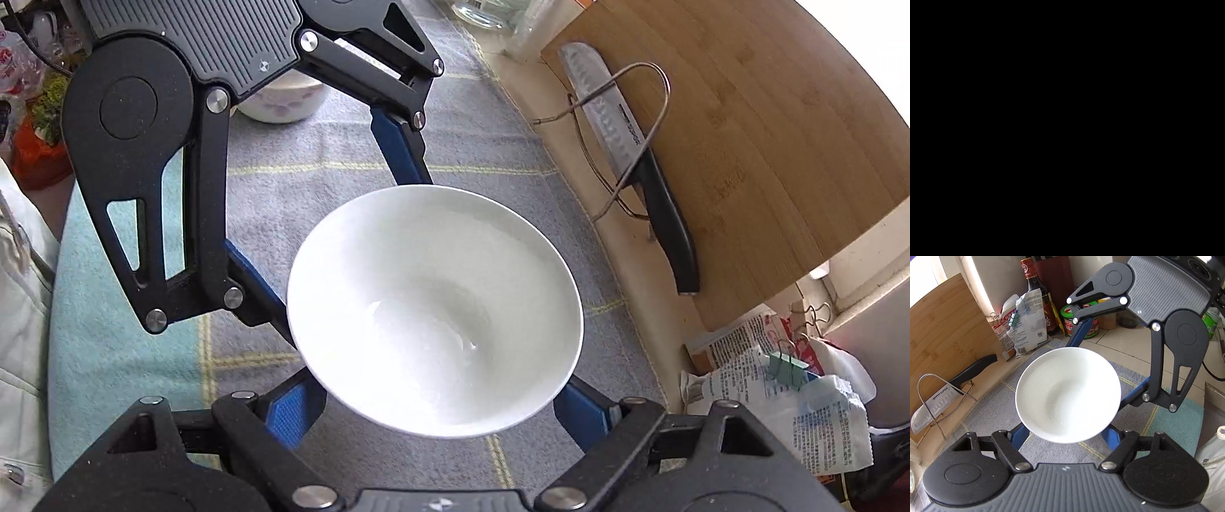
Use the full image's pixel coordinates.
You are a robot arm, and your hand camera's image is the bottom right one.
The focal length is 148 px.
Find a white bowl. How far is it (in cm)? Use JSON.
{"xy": [1068, 395], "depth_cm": 18.3}
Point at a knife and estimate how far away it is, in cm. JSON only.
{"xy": [949, 389], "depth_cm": 25.2}
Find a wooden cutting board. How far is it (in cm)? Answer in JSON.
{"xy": [947, 334], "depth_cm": 23.1}
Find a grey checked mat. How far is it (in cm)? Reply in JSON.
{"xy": [992, 413], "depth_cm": 28.6}
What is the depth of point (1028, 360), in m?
0.368
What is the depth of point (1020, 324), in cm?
33.8
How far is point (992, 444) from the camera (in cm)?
9.0
